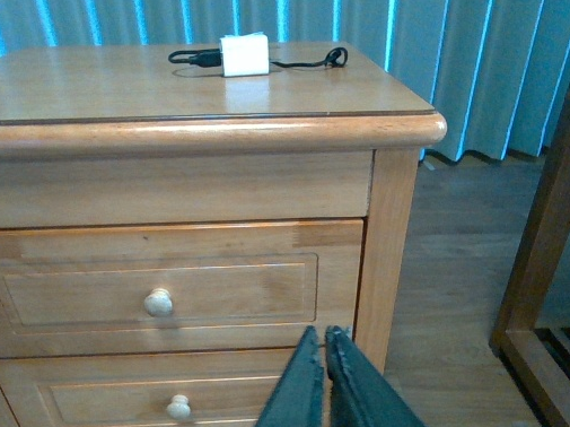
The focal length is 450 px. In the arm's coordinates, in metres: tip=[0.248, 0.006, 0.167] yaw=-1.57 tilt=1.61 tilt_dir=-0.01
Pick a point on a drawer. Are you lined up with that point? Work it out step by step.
Drawer: pixel (38, 293)
Going straight down, the gripper lands at: (311, 336)
Offset right in the image ≈ -0.229 m
Offset up in the image ≈ 0.260 m
Image right, in the arm's axes = (cos(yaw), sin(yaw)) = (cos(-1.57), sin(-1.57)) = (0.001, -1.000)
Image up, in the arm's axes = (-sin(yaw), cos(yaw)) = (1.000, 0.001)
Move = offset right · image right + offset up · image up = -0.229 · (0.001, -1.000) + 0.260 · (1.000, 0.001) = (0.260, 0.229) m
Target = tip + move = (0.248, 0.006) + (0.260, 0.229) = (0.508, 0.235) m
Length of the move = √(0.260² + 0.229²) = 0.346 m
Lined up (within 0.02 m)? 0.346 ≥ 0.02, so no
